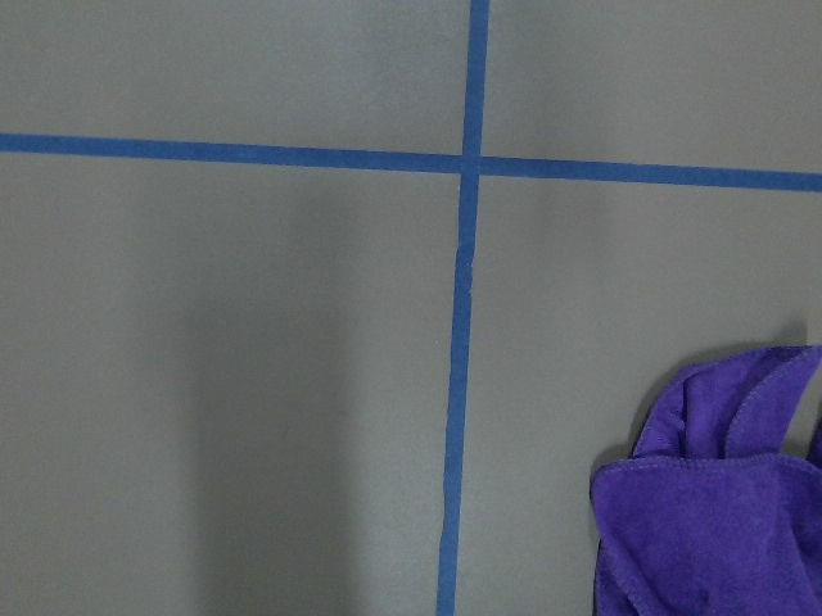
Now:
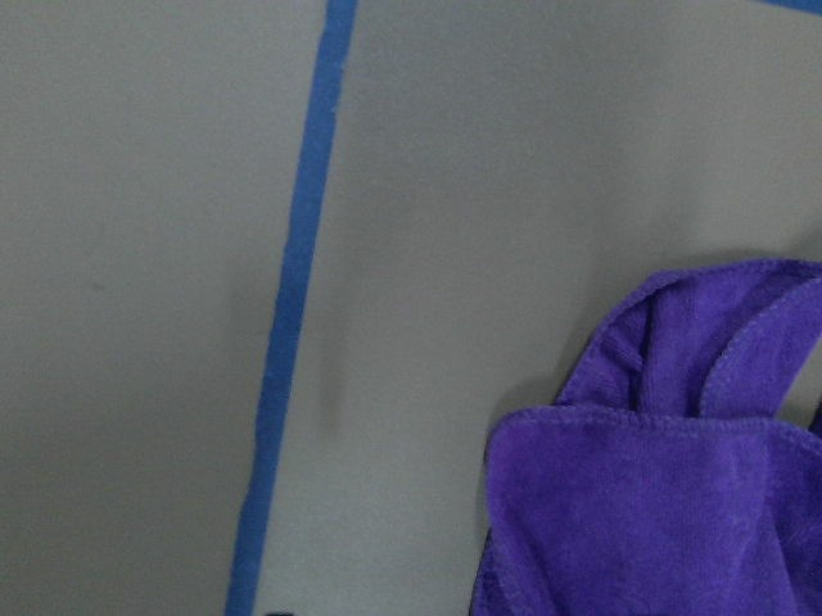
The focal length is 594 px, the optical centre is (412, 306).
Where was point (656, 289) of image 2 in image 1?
[687, 377]
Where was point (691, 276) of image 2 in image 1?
[709, 367]
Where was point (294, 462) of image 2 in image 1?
[469, 509]
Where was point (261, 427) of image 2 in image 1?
[446, 489]
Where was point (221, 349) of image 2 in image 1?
[417, 443]
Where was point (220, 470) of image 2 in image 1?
[424, 518]
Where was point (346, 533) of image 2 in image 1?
[506, 552]
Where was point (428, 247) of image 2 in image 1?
[537, 366]
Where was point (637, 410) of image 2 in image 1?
[685, 456]
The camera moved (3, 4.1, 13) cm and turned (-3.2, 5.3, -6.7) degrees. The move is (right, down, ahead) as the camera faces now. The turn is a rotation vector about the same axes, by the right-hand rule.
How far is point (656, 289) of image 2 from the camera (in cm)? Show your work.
Same point in image 1: (687, 377)
Lens distortion: small
Corrected for the turn = (687, 377) rotated by (3.2, -5.3, 6.7) degrees = (614, 369)
Parallax in y = 369 - 289 = 80 px
Pixels from centre = 369 - 306 = 63 px
Depth = (focal length * move down - pixels from centre * move ahead) / parallax = (594 * 4.1 - 63 * 13) / 80 = (2435.4 - 819) / 80 = 1616.4 / 80 = 20.2 cm
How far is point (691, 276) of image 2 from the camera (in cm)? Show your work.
Same point in image 1: (709, 367)
Lens distortion: small
Corrected for the turn = (709, 367) rotated by (3.2, -5.3, 6.7) degrees = (635, 361)
Parallax in y = 361 - 276 = 85 px
Pixels from centre = 361 - 306 = 55 px
Depth = (focal length * move down - pixels from centre * move ahead) / parallax = (594 * 4.1 - 55 * 13) / 85 = (2435.4 - 715) / 85 = 1720.4 / 85 = 20.2 cm
